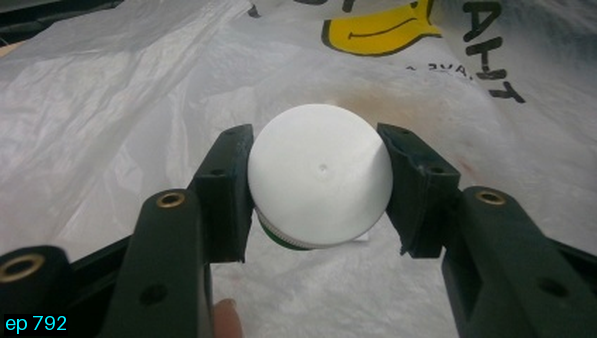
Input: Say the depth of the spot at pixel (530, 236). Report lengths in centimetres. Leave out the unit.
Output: 6.0
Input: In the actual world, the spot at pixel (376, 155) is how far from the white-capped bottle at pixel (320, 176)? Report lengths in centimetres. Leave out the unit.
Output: 2.0
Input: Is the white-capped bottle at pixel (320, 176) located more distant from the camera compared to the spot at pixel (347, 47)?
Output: No.
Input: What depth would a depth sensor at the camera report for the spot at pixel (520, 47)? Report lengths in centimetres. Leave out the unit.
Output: 16.8
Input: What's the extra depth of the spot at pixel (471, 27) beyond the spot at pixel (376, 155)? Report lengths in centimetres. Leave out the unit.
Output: 9.0
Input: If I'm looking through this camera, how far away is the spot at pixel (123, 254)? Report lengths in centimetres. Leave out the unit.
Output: 6.9
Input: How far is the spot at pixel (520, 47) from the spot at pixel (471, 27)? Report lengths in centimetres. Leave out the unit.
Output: 3.3
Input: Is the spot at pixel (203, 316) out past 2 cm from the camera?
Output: Yes.
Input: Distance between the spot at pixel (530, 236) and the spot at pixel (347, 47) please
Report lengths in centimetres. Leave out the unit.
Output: 24.5
